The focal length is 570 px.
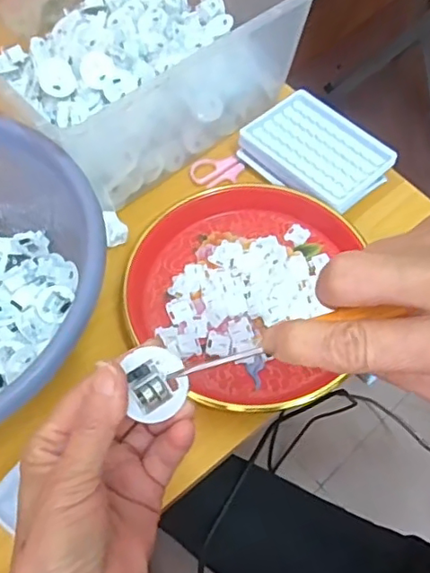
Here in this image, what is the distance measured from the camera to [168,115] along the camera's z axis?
579 millimetres

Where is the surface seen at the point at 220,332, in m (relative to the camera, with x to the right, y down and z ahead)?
(0.005, 0.041, 0.502)

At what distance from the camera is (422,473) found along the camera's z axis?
0.907 metres

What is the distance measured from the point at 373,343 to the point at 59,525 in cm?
14.5

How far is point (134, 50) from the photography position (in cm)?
60.1

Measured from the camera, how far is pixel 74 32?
2.077ft

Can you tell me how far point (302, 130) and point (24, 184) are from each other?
0.278 meters

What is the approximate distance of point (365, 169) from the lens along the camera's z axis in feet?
1.859

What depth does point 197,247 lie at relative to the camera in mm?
552

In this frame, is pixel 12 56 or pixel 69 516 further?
pixel 12 56

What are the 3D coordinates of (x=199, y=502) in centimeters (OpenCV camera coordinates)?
(-1.4, 20.2, 52.8)

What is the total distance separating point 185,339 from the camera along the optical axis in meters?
0.496

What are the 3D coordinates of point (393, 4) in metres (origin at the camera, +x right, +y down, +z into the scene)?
(0.392, -0.616, 1.258)

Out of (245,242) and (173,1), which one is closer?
(245,242)

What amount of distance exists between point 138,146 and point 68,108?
8.2 cm

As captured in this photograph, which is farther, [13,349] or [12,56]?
[12,56]

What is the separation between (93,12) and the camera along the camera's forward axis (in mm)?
658

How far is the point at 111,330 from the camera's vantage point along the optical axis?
20.22 inches

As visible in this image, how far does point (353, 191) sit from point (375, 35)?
0.914 m

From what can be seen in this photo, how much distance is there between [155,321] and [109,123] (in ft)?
0.626

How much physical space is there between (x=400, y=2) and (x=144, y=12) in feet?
2.759

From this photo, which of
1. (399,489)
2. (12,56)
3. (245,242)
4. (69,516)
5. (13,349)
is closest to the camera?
(69,516)

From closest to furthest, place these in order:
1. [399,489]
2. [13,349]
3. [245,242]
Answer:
1. [13,349]
2. [245,242]
3. [399,489]
